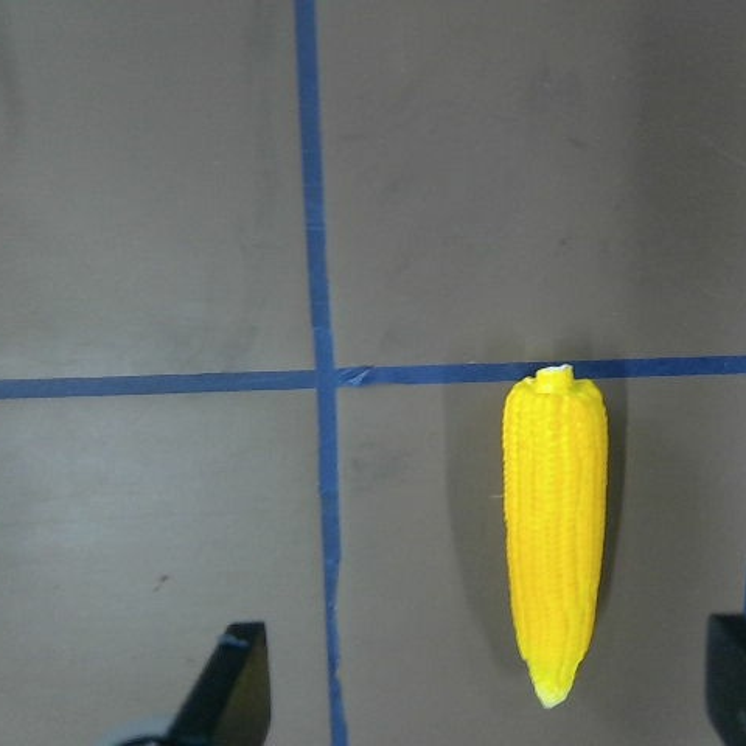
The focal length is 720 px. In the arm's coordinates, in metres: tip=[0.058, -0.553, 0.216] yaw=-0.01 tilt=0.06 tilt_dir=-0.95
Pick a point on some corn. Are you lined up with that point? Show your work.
Corn: at (555, 434)
Spot straight below the gripper: (439, 422)
Error right in the image ≈ 0.051 m
Error up in the image ≈ 0.003 m
Image right, in the arm's axes = (cos(yaw), sin(yaw)) = (cos(-0.01), sin(-0.01)) = (1.000, -0.010)
Image up, in the arm's axes = (-sin(yaw), cos(yaw)) = (0.010, 1.000)
Move = error right * image right + error up * image up = 0.051 * (1.000, -0.010) + 0.003 * (0.010, 1.000) = (0.051, 0.002) m
Target = tip + move = (0.058, -0.553) + (0.051, 0.002) = (0.109, -0.551) m
Distance to move = sqrt(0.051^2 + 0.002^2) = 0.051 m
Lined up (within 0.02 m)? 0.051 >= 0.02, so no
